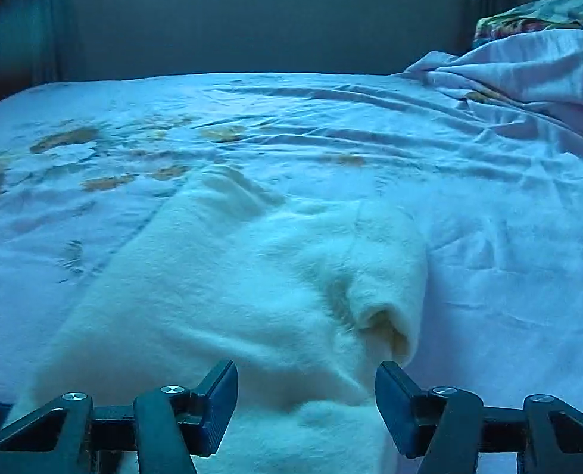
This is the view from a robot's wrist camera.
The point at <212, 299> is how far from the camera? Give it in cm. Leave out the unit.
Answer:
25.2
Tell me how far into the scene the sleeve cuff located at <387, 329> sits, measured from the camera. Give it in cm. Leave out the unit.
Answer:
21.6
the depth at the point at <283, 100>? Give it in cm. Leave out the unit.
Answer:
79.7
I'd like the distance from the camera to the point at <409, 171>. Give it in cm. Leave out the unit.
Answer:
47.4
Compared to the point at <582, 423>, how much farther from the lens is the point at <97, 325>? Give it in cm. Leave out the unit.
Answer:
14.9
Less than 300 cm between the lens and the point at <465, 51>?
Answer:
yes
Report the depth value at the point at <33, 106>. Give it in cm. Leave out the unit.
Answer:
96.0
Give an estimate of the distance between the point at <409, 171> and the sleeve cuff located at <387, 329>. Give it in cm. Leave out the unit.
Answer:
29.5
